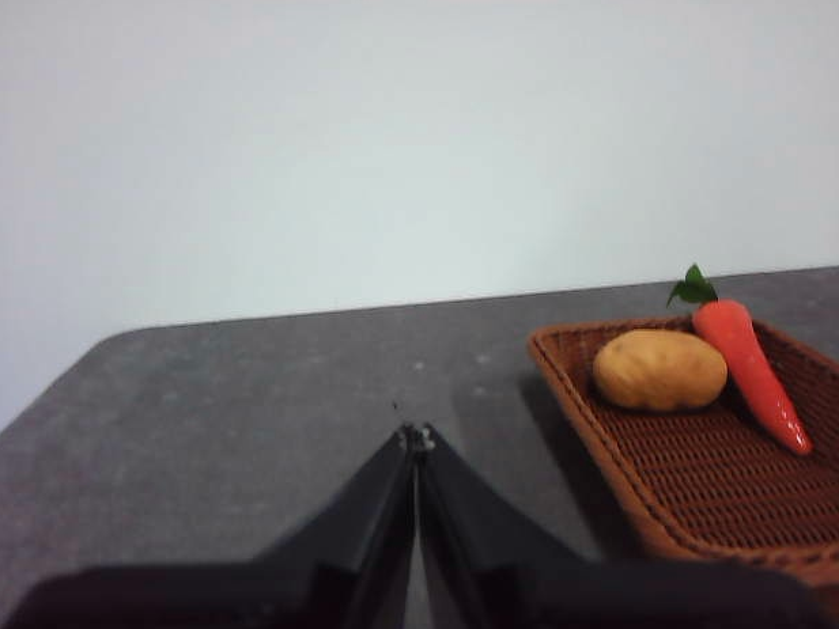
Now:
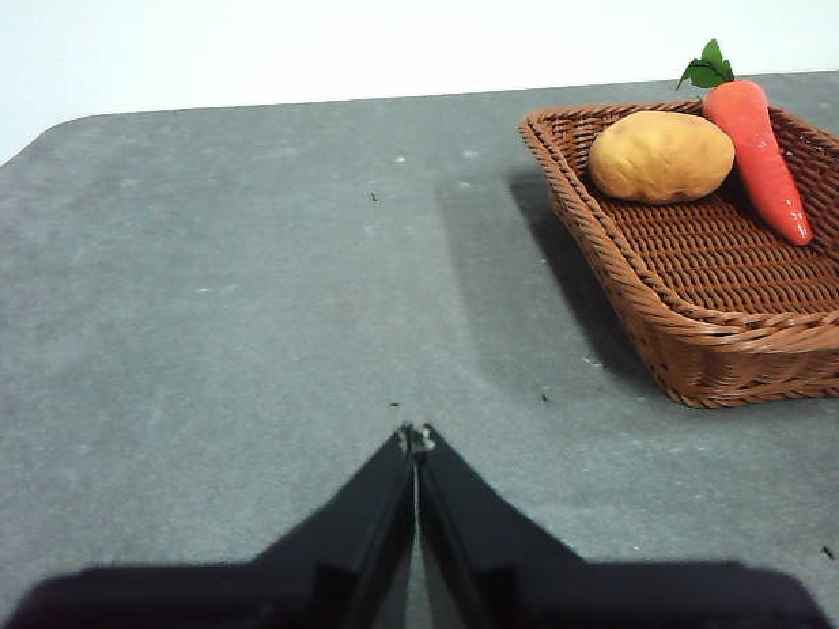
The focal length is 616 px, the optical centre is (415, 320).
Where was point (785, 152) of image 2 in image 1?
[776, 365]
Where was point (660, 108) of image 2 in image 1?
[653, 324]
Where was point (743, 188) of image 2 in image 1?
[740, 398]
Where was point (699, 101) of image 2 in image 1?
[689, 317]
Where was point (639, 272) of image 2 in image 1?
[645, 503]
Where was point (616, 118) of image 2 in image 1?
[615, 334]
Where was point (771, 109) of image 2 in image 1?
[756, 325]
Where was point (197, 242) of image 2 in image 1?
[231, 457]
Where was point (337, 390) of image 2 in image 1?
hidden
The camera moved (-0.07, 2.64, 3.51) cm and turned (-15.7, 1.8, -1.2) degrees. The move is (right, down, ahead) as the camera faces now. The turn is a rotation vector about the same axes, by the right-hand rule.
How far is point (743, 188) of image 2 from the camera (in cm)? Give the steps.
Match in image 1: (740, 398)
Lens distortion: small
With the camera's turn undone = (740, 398) rotated by (15.7, -1.8, 1.2) degrees = (716, 235)
Disparity in y = 235 − 188 = 47 px
Pixels from centre = 235 − 320 = -85 px
Depth = (focal length × move down − pixels from centre × move ahead) ÷ disparity = (616 × 2.64 − (-85) × 3.51) ÷ 47 = (1626.24 − (-298.35)) ÷ 47 = 1924.59 ÷ 47 = 40.9 cm
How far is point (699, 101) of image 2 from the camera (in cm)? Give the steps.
Match in image 1: (689, 317)
Lens distortion: small
With the camera's turn undone = (689, 317) rotated by (15.7, -1.8, 1.2) degrees = (678, 151)
Disparity in y = 151 − 101 = 50 px
Pixels from centre = 151 − 320 = -169 px
Depth = (focal length × move down − pixels from centre × move ahead) ÷ disparity = (616 × 2.64 − (-169) × 3.51) ÷ 50 = (1626.24 − (-593.19)) ÷ 50 = 2219.43 ÷ 50 = 44.4 cm
